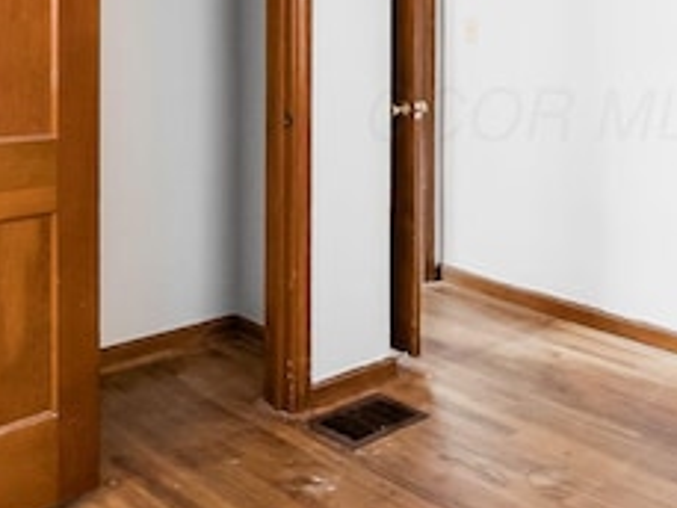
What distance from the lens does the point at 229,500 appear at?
2793 mm

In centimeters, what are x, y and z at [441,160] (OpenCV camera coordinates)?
(52, -46, 461)

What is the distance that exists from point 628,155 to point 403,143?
3.17ft

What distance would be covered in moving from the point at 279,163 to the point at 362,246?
431 millimetres

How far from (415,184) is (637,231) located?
0.97 m

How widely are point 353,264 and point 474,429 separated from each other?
2.36 ft

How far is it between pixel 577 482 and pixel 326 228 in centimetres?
119

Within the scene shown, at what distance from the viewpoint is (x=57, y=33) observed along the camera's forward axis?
255 cm

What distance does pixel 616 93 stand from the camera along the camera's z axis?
12.2 feet

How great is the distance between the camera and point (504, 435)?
3053 mm

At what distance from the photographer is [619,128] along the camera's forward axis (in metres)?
3.75

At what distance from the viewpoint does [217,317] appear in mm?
4136

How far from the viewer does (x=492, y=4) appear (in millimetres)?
4179

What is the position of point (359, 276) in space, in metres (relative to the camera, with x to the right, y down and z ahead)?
(0.09, 0.07, 3.42)

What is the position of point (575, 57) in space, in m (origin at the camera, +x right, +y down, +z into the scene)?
(1.02, -0.85, 3.86)

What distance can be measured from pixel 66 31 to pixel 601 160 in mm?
2226

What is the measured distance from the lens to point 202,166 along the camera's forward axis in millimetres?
3964

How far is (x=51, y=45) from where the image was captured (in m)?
2.55

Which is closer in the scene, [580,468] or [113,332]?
[580,468]

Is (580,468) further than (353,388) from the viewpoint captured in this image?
No
